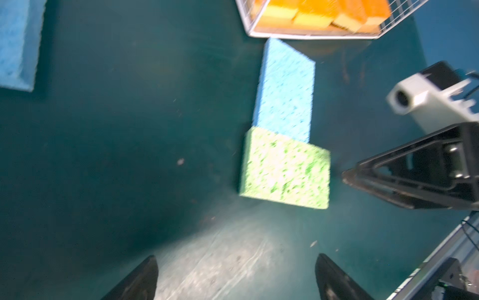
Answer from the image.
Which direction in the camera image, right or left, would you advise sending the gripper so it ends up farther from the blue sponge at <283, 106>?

left

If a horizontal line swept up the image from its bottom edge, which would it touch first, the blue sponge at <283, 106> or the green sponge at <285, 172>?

the green sponge

